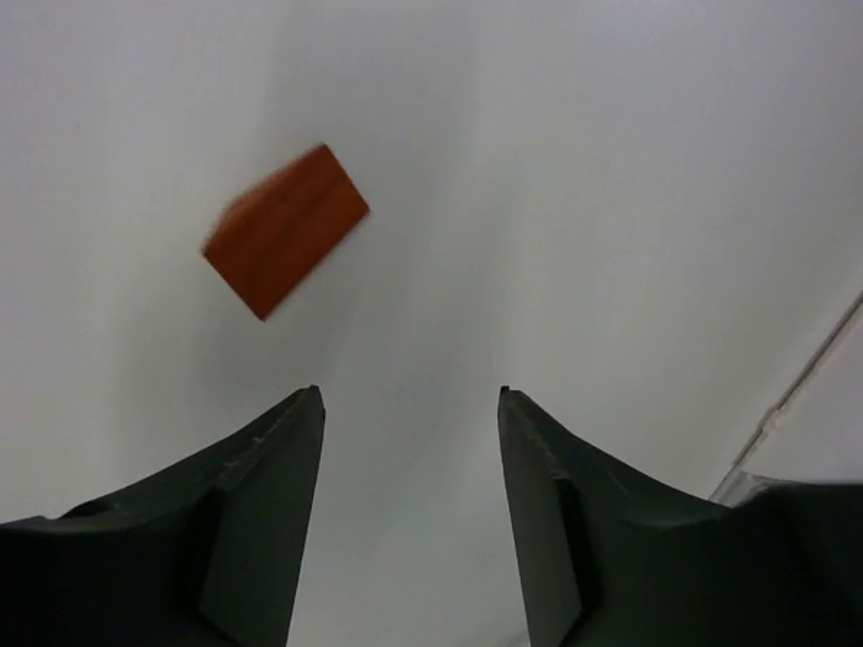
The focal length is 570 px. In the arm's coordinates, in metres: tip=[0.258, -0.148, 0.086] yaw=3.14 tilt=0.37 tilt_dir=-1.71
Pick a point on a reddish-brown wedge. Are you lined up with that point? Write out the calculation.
Reddish-brown wedge: pixel (290, 219)
Going straight down, the gripper lands at: (403, 276)
Offset right in the picture ≈ -0.036 m
Offset up in the picture ≈ 0.032 m
Picture right, in the arm's axes = (cos(yaw), sin(yaw)) = (cos(3.14), sin(3.14)) = (-1.000, 0.002)
Picture up, in the arm's axes = (-sin(yaw), cos(yaw)) = (-0.002, -1.000)
Move = offset right * picture right + offset up * picture up = -0.036 * (-1.000, 0.002) + 0.032 * (-0.002, -1.000) = (0.036, -0.032) m
Goal = tip + move = (0.258, -0.148) + (0.036, -0.032) = (0.294, -0.180) m
Distance to move = sqrt(0.036^2 + (-0.032)^2) = 0.048 m
Lined up (within 0.02 m)? 0.048 >= 0.02, so no
